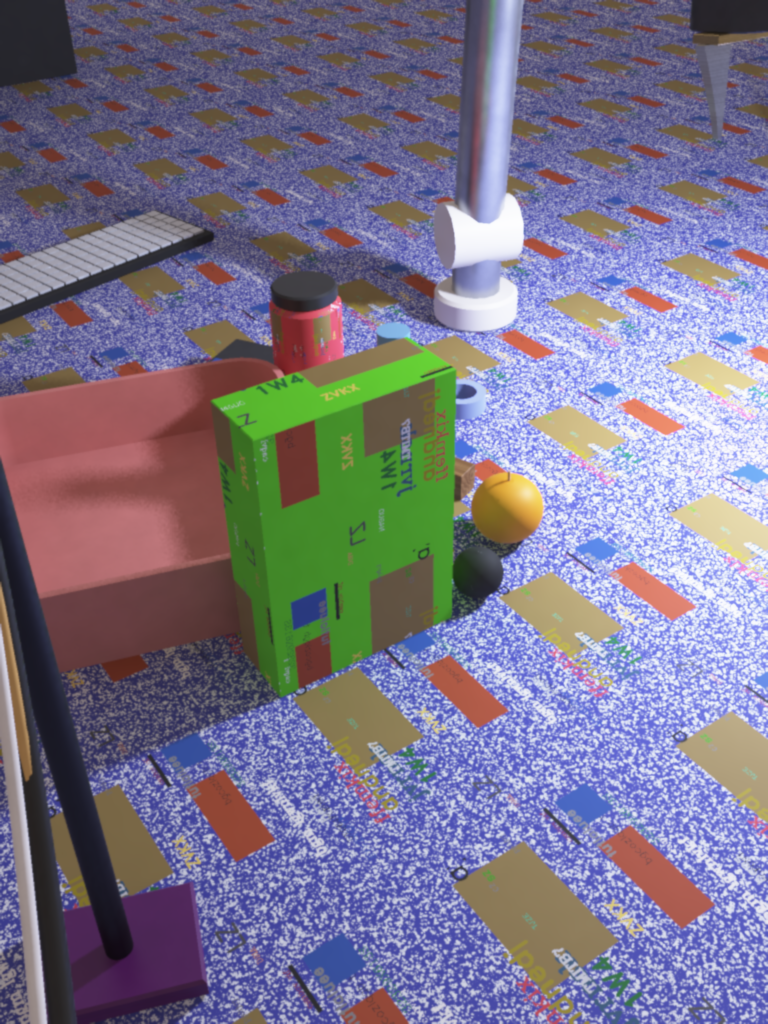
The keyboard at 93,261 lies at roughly 57 in from the camera.
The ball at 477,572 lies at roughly 35 in from the camera.
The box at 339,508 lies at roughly 30 in from the camera.
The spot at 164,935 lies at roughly 26 in from the camera.
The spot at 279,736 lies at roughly 31 in from the camera.
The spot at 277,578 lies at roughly 30 in from the camera.
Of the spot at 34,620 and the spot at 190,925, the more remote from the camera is the spot at 190,925.
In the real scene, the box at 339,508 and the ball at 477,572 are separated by 7 in, point to point.
